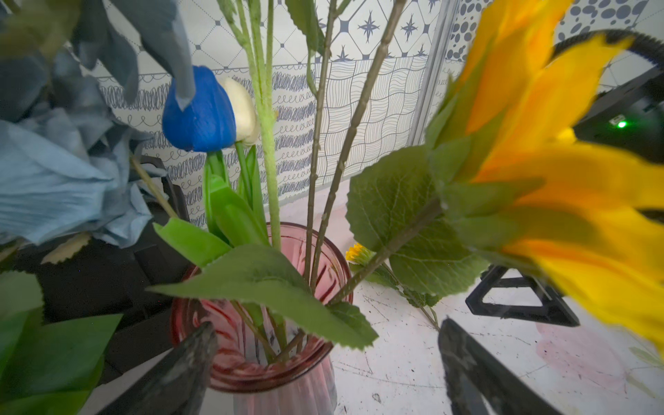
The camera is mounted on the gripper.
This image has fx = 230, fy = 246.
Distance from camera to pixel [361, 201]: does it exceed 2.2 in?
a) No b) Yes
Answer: b
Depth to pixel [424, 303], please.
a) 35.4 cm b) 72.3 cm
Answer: a
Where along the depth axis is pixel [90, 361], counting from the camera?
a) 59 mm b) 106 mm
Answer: b
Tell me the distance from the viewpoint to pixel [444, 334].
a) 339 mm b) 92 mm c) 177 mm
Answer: b
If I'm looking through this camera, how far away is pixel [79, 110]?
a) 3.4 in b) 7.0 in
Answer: a
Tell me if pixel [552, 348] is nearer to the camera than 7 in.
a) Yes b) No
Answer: b
